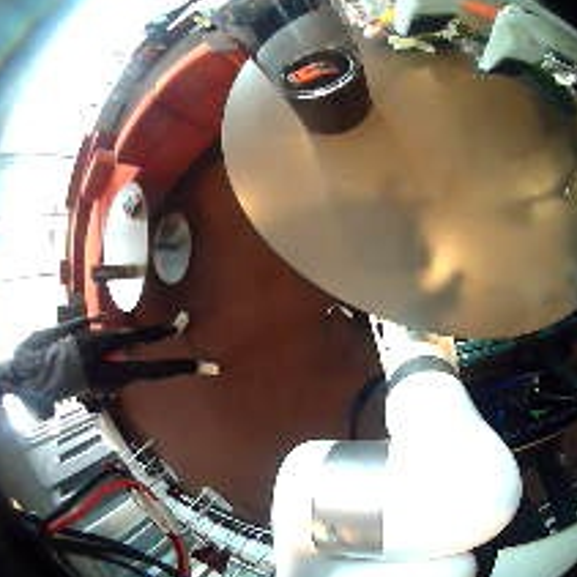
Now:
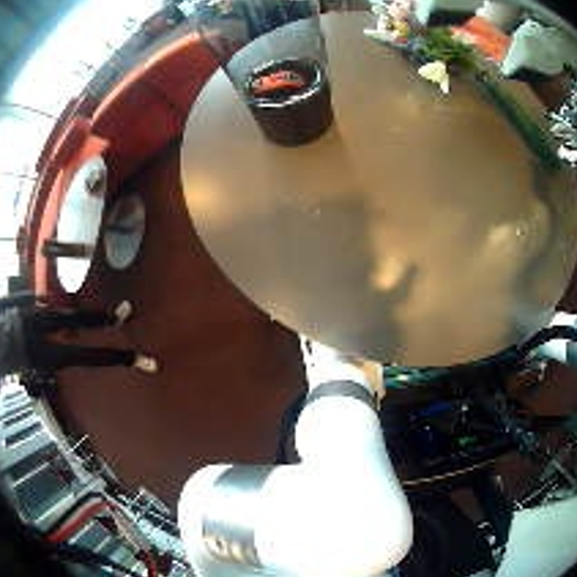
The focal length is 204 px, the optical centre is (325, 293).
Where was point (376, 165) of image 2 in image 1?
[422, 142]
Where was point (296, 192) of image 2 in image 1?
[351, 179]
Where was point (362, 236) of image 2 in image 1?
[423, 212]
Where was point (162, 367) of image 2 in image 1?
[226, 370]
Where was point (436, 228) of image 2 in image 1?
[492, 196]
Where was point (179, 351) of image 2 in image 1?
[240, 353]
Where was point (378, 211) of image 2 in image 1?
[434, 186]
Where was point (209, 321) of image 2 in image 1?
[265, 321]
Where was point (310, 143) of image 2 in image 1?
[354, 129]
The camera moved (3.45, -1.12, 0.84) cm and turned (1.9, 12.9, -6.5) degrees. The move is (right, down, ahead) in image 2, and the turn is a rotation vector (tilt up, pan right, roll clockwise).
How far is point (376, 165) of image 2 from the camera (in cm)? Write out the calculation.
Match in image 1: (422, 142)
Lens distortion: too large to triangulate
Estimated depth ≈ 26.9 cm
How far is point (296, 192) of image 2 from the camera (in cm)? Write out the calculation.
Match in image 1: (351, 179)
Lens distortion: too large to triangulate
Estimated depth ≈ 28.1 cm
